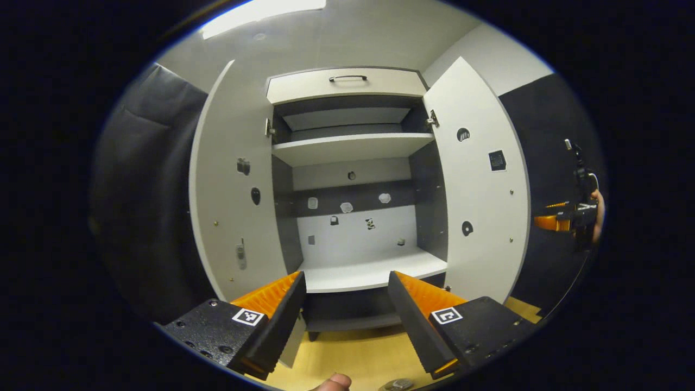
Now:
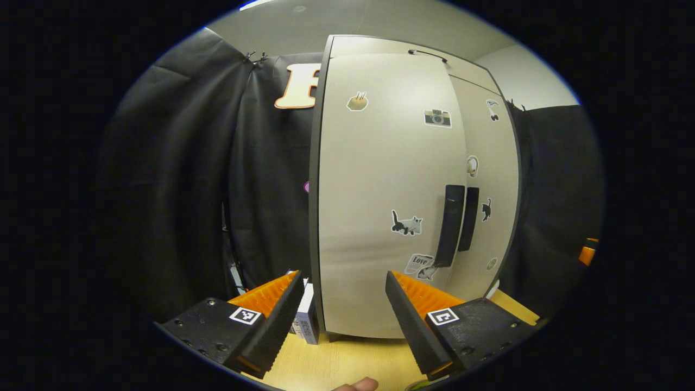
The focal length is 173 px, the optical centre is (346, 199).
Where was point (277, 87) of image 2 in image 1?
hidden
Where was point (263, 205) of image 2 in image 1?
hidden
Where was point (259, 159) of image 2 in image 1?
hidden
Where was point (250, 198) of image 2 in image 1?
hidden
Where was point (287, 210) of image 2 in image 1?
hidden
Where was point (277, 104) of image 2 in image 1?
hidden
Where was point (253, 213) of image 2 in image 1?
hidden
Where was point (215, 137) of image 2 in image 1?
hidden
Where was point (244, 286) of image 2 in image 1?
hidden
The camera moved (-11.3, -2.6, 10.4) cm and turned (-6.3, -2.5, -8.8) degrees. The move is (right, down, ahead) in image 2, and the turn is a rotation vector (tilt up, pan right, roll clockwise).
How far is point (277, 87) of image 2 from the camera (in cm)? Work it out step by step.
Same point in image 1: hidden, so can't triangulate
Depth by eye ≈ 53.7 cm
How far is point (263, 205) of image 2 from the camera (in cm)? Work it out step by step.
Same point in image 1: hidden, so can't triangulate
Depth by eye ≈ 61.8 cm
